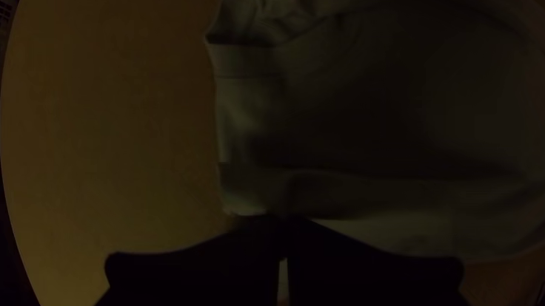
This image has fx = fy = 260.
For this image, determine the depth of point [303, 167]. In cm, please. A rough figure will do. Approx. 15 centimeters.
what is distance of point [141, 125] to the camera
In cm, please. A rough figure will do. Approx. 16 centimeters.
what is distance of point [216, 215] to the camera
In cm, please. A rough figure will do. Approx. 18 centimeters.
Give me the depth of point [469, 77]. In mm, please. Approx. 141 millimeters.
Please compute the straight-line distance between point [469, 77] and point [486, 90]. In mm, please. Approx. 21 millimeters.
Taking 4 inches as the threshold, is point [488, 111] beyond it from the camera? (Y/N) Y.
